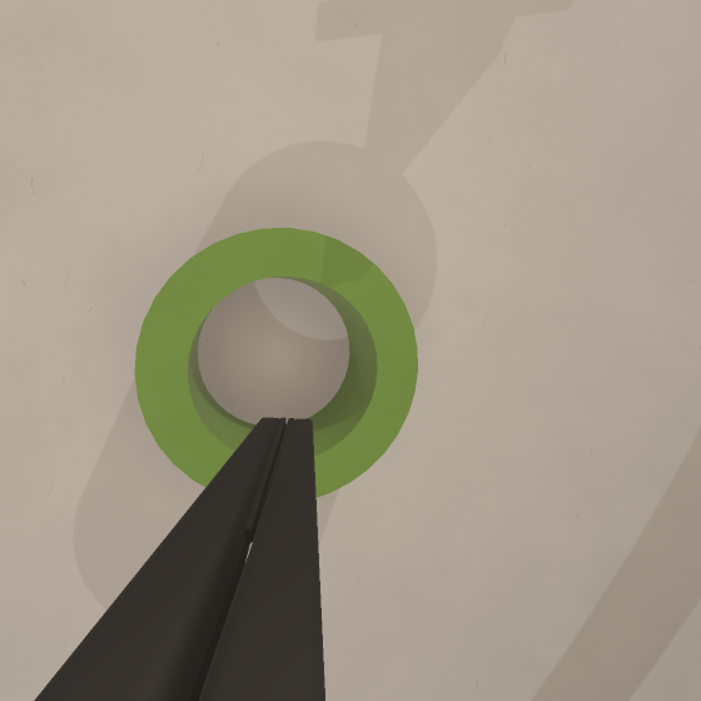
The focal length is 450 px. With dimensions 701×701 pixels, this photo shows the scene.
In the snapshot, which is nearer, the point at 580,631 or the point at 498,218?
the point at 498,218

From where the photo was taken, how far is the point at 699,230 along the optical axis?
0.281 m

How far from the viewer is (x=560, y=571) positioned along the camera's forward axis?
293 millimetres

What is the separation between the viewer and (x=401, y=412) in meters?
0.195

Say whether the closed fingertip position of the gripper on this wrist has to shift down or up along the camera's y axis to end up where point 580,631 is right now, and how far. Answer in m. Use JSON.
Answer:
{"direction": "down", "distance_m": 0.169}

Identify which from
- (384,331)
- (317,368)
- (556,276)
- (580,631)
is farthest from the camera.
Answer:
(580,631)

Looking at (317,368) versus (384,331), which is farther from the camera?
(317,368)

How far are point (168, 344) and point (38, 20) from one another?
0.146m

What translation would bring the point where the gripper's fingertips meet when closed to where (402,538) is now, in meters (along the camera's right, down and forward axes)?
(0.049, 0.087, 0.124)

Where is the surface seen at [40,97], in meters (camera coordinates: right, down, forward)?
(-0.129, -0.106, 0.187)

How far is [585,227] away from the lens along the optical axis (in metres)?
0.260

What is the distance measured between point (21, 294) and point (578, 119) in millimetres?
294

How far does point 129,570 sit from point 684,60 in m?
0.413

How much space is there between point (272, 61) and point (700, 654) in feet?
1.600

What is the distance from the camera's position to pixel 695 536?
0.319m

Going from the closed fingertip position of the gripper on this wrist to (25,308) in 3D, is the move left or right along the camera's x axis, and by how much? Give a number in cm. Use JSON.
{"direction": "left", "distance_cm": 12.3}

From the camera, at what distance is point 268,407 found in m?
0.229

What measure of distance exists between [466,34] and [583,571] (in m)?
0.329

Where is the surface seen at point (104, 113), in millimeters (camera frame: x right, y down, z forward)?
(-106, -102, 193)

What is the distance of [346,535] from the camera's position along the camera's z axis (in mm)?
251

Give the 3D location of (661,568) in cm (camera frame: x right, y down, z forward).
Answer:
(21.9, 15.3, 31.5)

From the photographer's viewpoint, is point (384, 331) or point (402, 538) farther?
point (402, 538)

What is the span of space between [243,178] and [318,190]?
0.036 metres

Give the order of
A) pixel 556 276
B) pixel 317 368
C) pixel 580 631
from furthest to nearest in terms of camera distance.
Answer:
pixel 580 631 → pixel 556 276 → pixel 317 368

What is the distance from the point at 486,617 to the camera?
28.3 cm

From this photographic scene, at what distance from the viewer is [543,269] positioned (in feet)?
0.844

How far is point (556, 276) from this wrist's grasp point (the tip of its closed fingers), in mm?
197
